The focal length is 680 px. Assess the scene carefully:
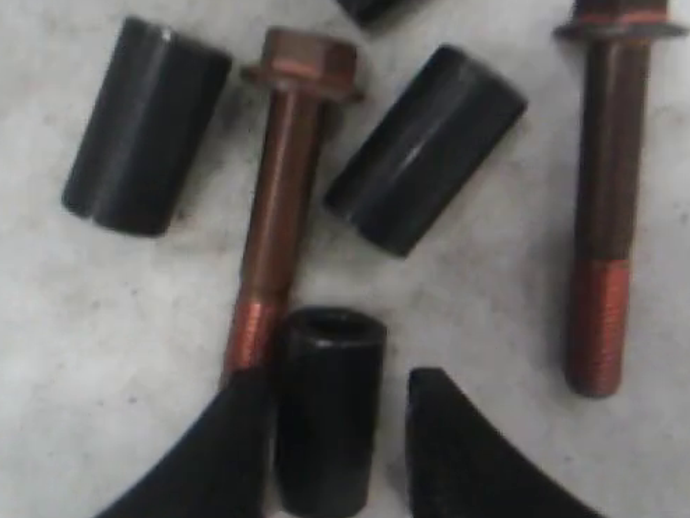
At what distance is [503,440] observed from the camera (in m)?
0.093

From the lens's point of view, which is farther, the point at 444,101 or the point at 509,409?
the point at 509,409

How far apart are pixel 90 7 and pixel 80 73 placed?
0.011 meters

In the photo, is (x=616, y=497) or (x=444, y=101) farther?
(x=616, y=497)

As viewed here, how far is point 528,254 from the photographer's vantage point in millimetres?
126

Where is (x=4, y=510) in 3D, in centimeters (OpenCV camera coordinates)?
(-6.5, 4.8, 13.4)

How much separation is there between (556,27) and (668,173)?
0.034 m

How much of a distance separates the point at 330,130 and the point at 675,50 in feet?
0.201

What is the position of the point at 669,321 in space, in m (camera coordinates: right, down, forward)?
(0.060, 0.012, 0.129)

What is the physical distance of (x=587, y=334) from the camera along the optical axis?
0.397ft

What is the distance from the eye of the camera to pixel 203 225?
4.85 inches

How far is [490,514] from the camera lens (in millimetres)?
76

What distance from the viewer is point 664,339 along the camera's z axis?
13.0cm

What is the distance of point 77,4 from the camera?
11.5cm

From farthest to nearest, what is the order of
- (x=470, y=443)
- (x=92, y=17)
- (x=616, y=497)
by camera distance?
1. (x=616, y=497)
2. (x=92, y=17)
3. (x=470, y=443)

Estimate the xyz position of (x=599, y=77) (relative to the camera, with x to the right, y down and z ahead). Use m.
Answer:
(0.041, -0.029, 0.109)

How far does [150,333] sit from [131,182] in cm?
3.3

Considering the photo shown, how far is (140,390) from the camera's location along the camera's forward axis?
13.0cm

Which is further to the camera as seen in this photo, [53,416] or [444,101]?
[53,416]

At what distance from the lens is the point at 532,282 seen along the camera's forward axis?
0.127 meters

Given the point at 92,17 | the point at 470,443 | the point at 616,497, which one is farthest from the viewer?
the point at 616,497

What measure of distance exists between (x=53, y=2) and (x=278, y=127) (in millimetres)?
45

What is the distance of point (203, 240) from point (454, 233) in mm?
46
